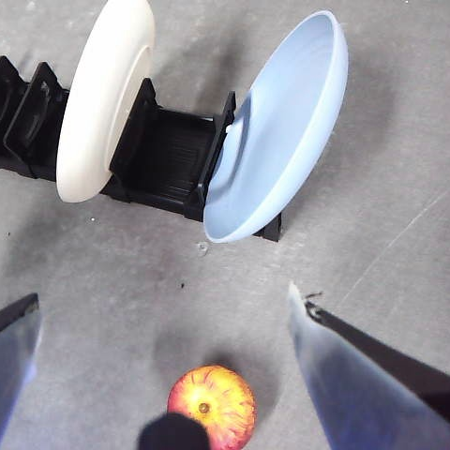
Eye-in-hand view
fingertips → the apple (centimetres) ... 22.7
